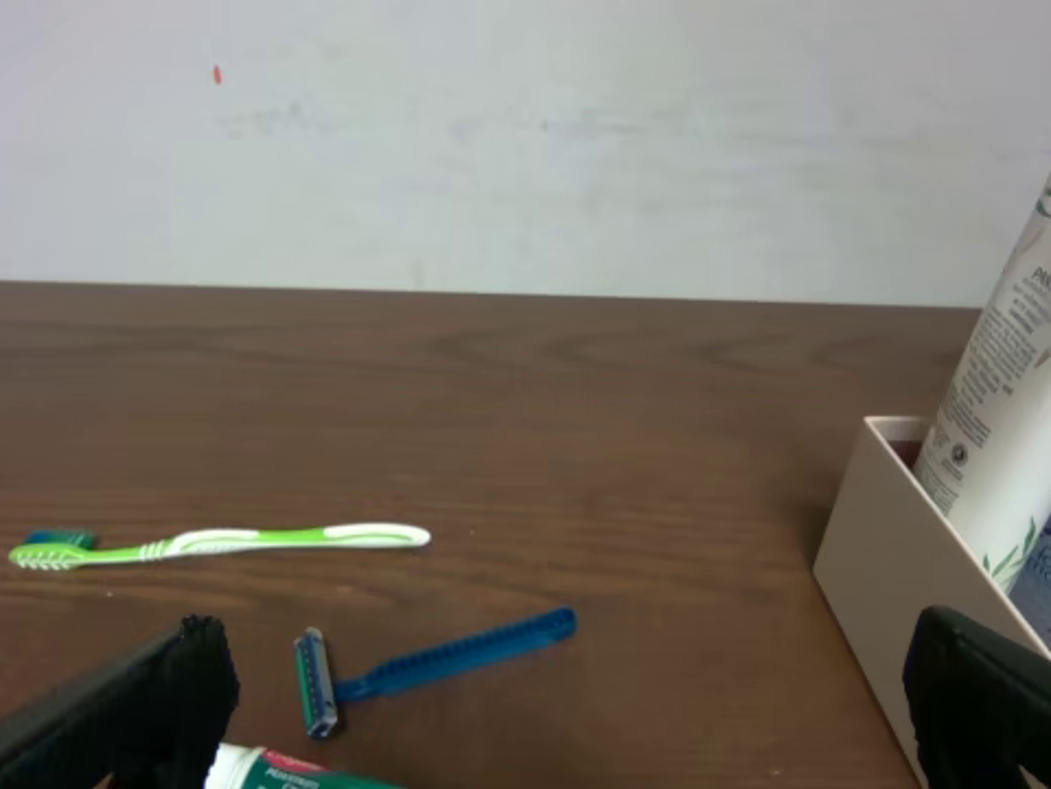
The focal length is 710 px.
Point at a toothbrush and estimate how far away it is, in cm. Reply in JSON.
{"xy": [53, 549], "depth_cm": 33.0}
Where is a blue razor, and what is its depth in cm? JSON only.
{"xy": [423, 667], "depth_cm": 28.9}
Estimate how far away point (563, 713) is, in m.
0.278
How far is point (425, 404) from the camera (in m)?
0.463
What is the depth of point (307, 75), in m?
0.523
